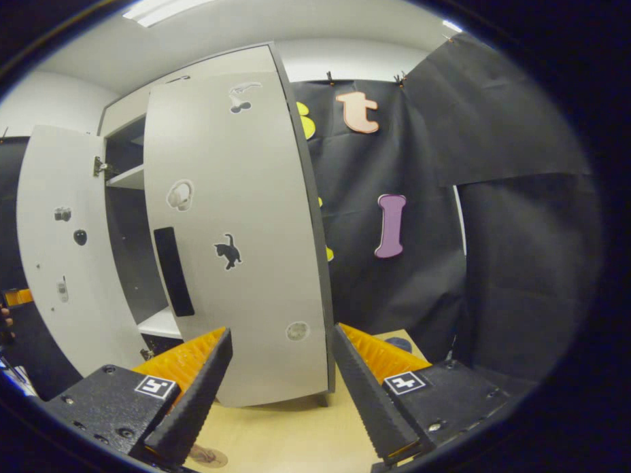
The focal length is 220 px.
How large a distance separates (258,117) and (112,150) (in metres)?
0.463

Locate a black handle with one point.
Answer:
(173, 270)

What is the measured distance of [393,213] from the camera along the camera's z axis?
2.974 ft

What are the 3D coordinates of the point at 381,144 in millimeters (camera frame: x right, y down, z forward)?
(316, -467, 884)

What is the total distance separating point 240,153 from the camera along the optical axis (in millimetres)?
339

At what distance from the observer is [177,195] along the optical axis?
329 millimetres

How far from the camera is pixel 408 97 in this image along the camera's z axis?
2.803 feet

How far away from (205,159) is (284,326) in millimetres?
377

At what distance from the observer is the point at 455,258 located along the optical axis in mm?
866

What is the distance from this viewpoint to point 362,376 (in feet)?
0.277

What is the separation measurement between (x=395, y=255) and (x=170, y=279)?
0.859 metres

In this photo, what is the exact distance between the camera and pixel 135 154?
1.539ft

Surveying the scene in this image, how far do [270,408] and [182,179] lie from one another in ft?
2.347

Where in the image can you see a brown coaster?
(206, 456)

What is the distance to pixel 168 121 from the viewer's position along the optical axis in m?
0.314

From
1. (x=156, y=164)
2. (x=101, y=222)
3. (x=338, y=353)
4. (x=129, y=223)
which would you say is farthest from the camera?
(x=129, y=223)

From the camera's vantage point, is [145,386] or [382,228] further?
[382,228]

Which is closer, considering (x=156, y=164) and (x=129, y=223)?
(x=156, y=164)

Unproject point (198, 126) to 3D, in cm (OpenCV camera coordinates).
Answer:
(-20.9, -24.4, 32.3)
